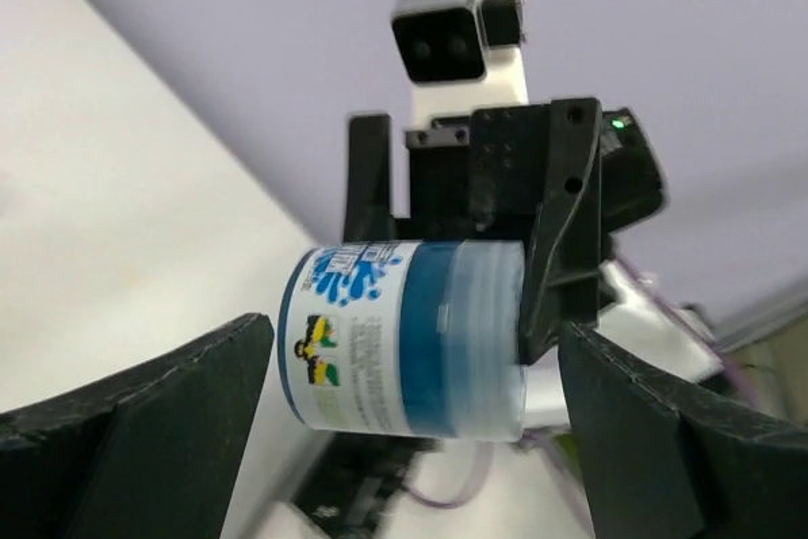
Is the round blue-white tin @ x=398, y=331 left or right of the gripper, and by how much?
left 5 millimeters

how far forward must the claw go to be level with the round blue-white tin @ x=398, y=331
7 millimeters

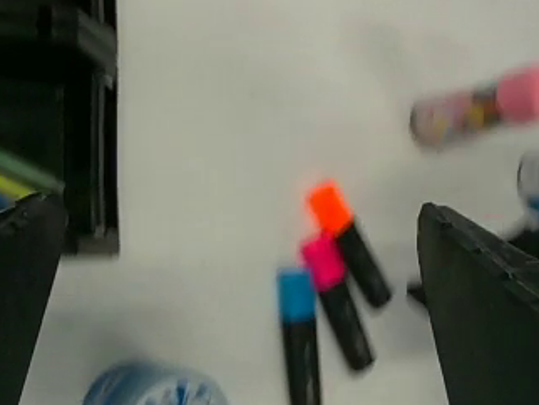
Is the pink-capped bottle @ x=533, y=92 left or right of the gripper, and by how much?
right 195 millimeters

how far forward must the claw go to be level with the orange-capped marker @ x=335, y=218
185 millimeters

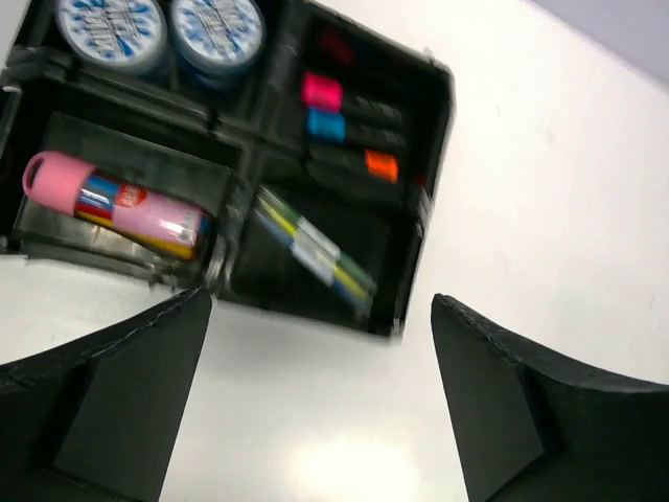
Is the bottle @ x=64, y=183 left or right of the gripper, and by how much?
left 187 millimeters

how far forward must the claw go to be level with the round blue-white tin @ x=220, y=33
228 millimeters

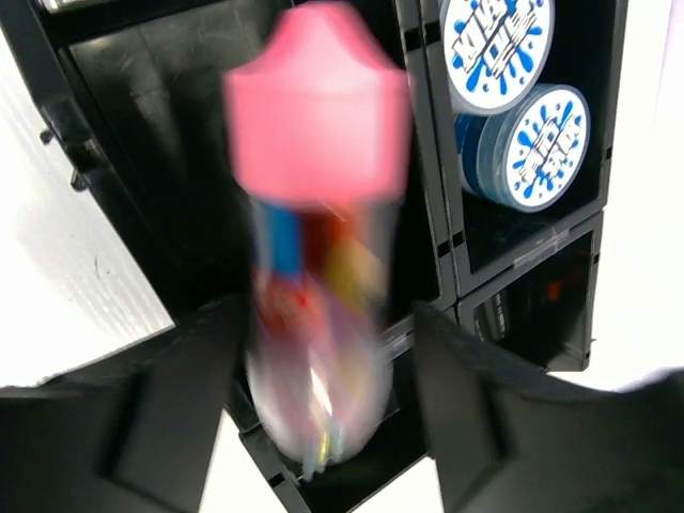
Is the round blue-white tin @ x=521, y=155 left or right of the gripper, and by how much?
right 93 millimeters

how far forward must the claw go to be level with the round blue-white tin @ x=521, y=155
88 millimeters

